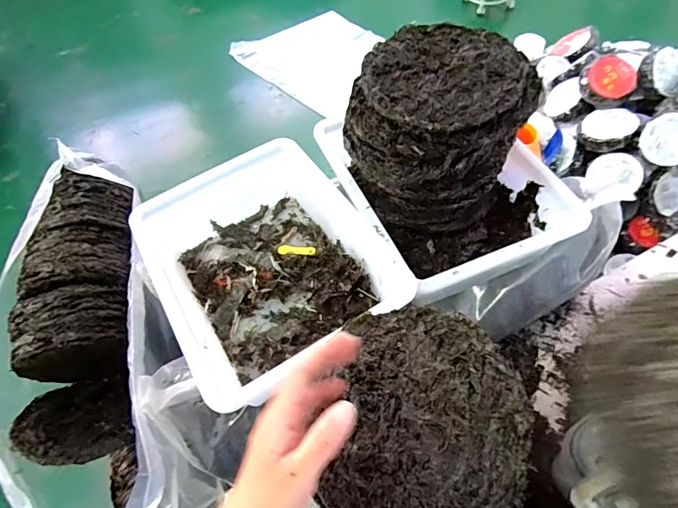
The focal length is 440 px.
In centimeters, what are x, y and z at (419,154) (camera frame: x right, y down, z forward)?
(9.8, -12.1, 53.4)

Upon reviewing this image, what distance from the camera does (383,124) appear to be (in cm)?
55.4

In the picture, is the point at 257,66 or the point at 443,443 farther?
the point at 257,66

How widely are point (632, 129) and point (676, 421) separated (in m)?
1.299

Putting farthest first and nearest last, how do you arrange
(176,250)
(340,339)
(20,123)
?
(20,123), (176,250), (340,339)

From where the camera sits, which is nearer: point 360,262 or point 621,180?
point 360,262

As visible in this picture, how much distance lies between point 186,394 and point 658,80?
1.566 metres

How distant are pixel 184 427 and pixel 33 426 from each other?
0.280 m

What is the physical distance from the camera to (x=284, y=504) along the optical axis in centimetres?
27.4

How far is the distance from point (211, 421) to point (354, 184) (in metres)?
0.380

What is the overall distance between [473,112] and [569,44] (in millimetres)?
1551

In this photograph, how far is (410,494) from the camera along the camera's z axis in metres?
0.351

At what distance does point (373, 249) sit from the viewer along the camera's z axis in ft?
1.998

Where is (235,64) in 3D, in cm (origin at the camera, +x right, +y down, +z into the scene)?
(-60.0, -110.4, 255.3)

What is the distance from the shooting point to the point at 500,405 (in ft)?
1.262

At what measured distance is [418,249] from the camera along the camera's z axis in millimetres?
637

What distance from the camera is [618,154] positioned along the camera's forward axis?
1.366 meters

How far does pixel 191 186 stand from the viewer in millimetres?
688

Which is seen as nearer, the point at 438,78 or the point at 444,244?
the point at 438,78

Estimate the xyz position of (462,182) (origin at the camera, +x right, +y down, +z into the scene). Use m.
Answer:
(0.165, -0.095, 0.586)

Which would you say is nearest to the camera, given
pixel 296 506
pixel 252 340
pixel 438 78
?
pixel 296 506

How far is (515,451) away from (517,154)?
0.449 metres

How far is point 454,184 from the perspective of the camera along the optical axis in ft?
1.902
